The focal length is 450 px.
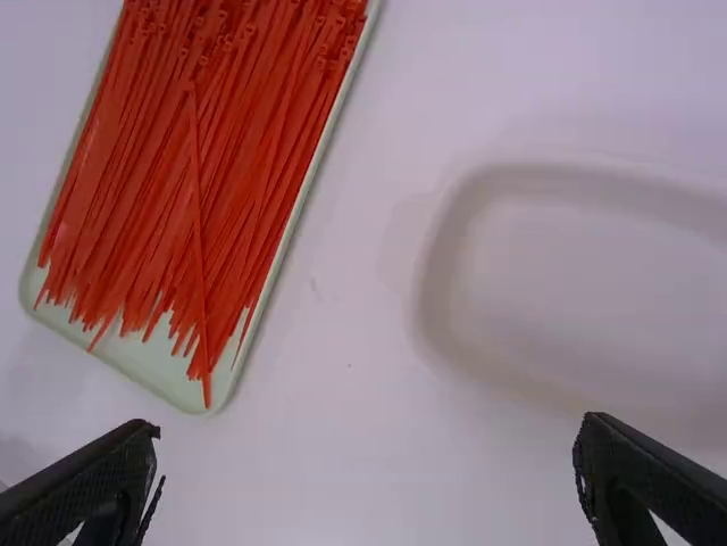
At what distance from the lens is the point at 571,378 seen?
26.3 centimetres

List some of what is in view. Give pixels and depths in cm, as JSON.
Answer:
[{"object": "smooth white dish", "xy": [437, 286], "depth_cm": 28.3}]

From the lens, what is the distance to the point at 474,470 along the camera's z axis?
0.278m

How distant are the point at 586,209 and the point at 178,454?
1.138 feet

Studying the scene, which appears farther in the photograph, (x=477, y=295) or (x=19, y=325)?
(x=19, y=325)

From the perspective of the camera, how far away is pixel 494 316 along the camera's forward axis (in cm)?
28.2

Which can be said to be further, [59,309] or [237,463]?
[59,309]

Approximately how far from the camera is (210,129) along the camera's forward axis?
365 millimetres

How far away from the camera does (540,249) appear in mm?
278

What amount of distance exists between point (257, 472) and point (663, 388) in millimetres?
273

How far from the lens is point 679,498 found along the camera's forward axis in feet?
0.214

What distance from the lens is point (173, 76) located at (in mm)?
389

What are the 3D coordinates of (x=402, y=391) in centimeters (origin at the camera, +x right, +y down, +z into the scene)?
(2.5, 7.6, 29.9)

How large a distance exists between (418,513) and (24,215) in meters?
0.466

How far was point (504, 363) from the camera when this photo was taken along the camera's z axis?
0.908ft

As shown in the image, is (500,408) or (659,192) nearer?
(659,192)

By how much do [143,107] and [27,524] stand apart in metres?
0.411

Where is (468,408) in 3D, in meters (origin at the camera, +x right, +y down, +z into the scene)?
(0.066, 0.083, 0.283)
